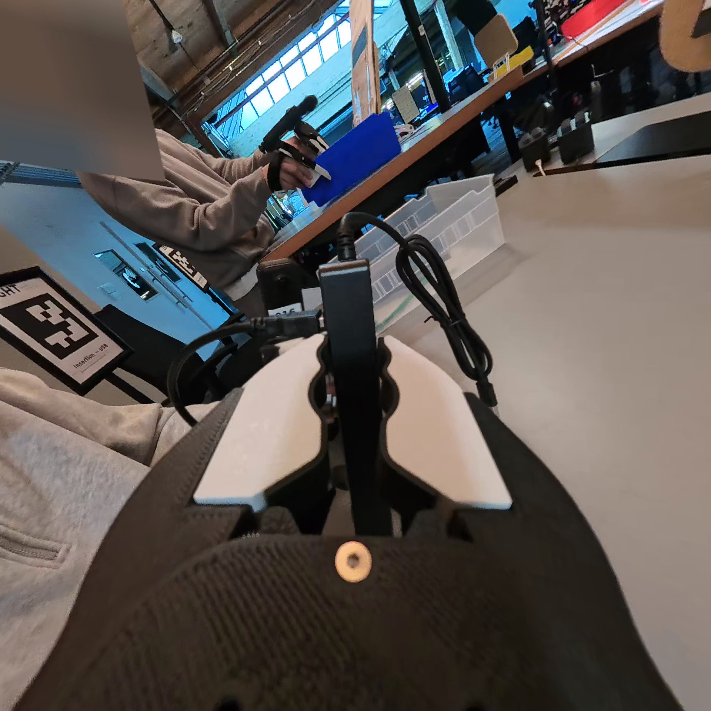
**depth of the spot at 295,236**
72.8 centimetres

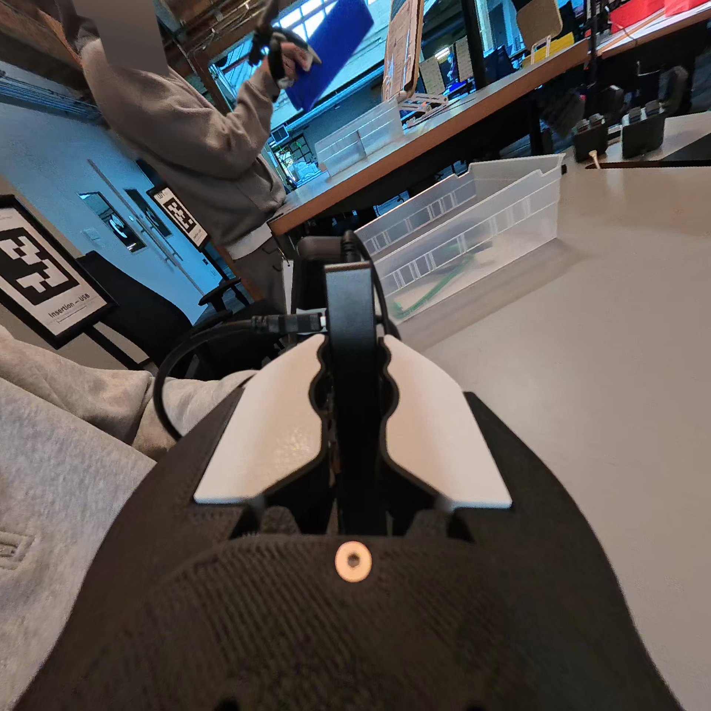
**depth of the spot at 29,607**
18.9 centimetres

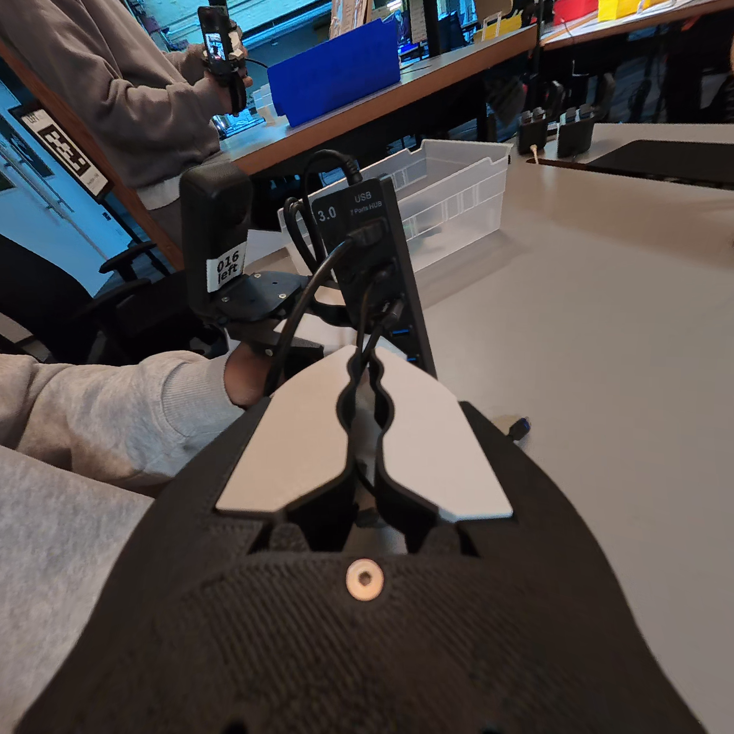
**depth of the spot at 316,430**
8.5 centimetres

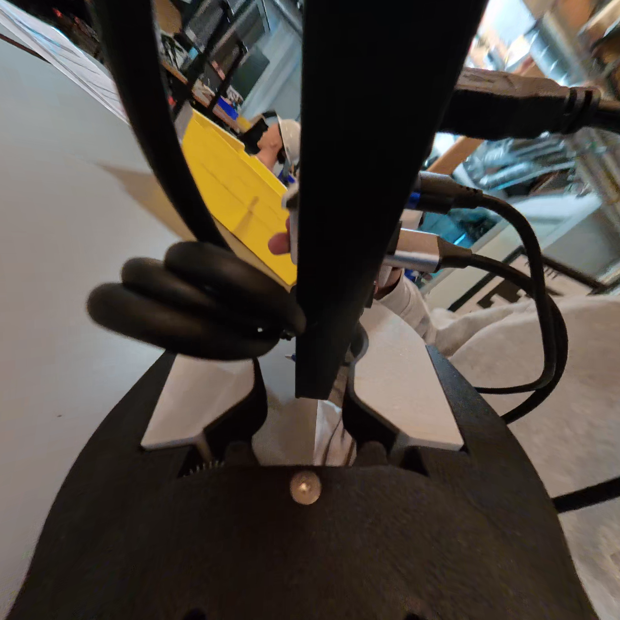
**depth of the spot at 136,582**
3.9 centimetres

